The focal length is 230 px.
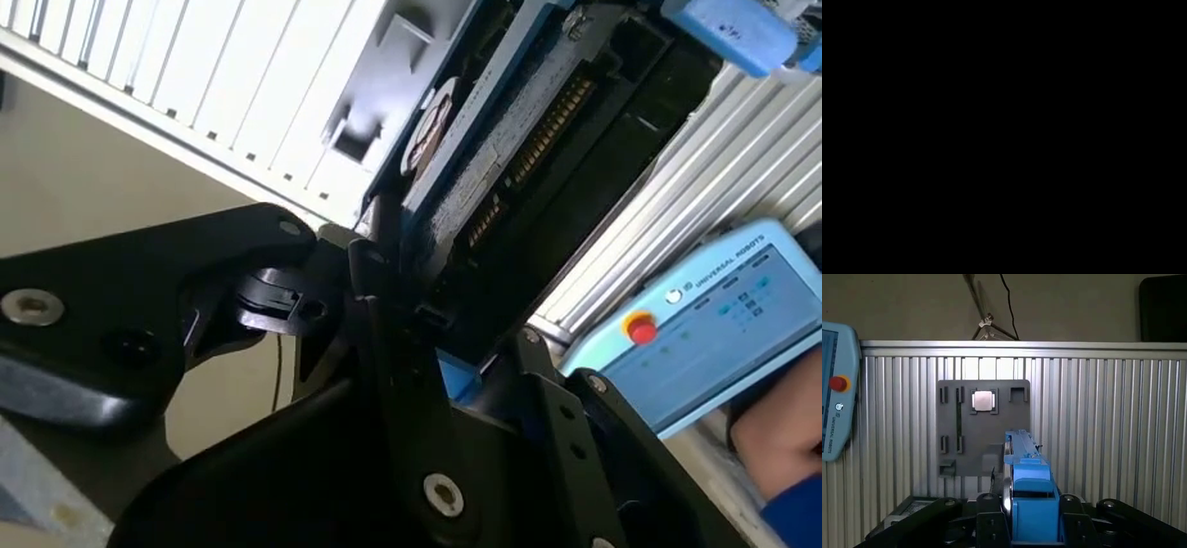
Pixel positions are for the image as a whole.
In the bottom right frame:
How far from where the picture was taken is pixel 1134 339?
4.191 feet

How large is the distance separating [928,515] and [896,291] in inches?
60.60

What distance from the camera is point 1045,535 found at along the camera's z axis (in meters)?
0.109

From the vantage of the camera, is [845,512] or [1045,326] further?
[1045,326]

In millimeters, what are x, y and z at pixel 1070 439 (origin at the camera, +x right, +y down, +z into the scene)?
(147, 63, 510)

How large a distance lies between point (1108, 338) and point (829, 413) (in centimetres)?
131.5

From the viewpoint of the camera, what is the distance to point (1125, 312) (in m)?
1.285

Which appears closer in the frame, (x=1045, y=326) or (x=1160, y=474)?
(x=1160, y=474)

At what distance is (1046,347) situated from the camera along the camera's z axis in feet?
1.660

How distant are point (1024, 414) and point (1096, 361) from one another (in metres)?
0.198

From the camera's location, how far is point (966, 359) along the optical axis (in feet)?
1.673

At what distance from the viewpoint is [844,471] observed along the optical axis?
0.527 metres

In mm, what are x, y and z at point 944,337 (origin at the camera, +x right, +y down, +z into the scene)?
(-341, -423, 1310)

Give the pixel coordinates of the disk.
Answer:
(1018, 445)

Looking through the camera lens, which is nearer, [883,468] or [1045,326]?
[883,468]

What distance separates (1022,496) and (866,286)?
5.371 feet

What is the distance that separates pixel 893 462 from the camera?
52.0 cm

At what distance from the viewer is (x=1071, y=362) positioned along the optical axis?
50.8cm
